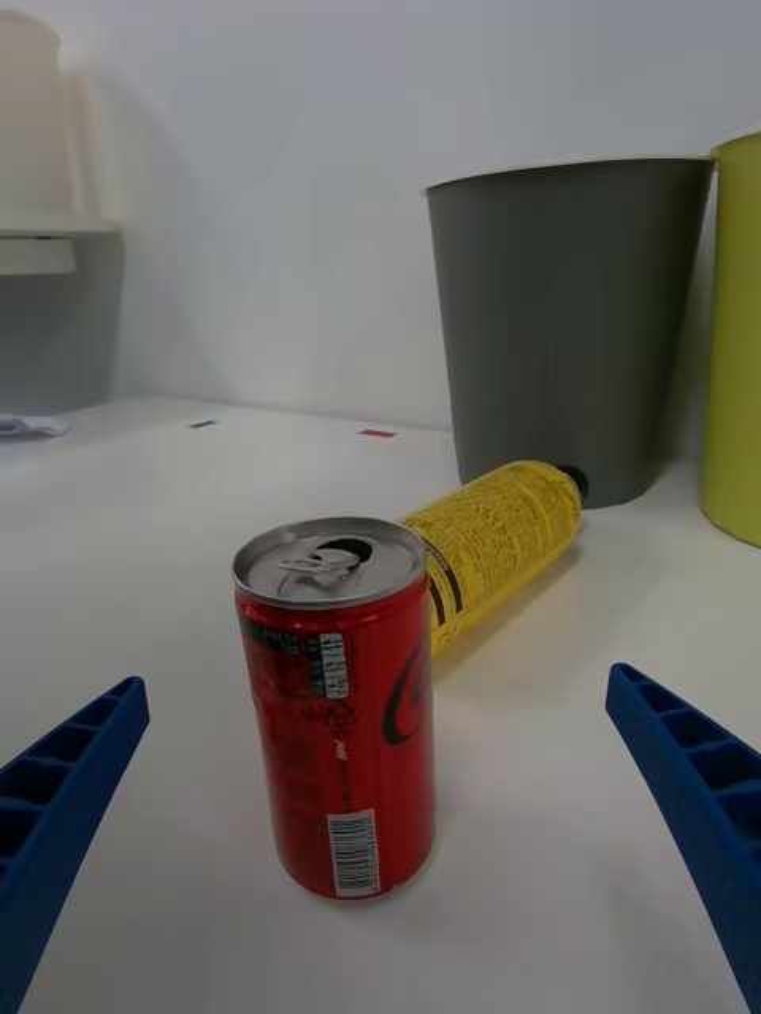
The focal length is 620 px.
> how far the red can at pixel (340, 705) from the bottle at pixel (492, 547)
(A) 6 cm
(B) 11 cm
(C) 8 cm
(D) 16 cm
D
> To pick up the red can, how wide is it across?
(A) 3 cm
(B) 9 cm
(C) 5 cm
C
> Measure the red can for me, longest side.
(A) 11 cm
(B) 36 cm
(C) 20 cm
A
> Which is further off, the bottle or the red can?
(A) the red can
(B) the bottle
B
